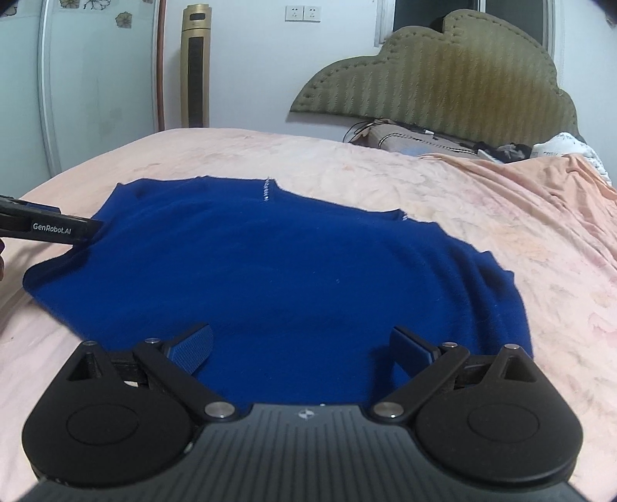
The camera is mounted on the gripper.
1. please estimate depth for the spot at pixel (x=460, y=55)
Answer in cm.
97.4 cm
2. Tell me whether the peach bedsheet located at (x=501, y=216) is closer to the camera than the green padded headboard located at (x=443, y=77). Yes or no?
Yes
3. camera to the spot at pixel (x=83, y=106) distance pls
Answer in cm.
71.5 cm
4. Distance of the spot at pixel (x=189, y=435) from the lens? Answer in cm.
4.7 cm
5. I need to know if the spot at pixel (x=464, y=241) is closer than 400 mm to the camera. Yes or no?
Yes
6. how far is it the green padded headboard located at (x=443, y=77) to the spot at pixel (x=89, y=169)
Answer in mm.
1434 mm
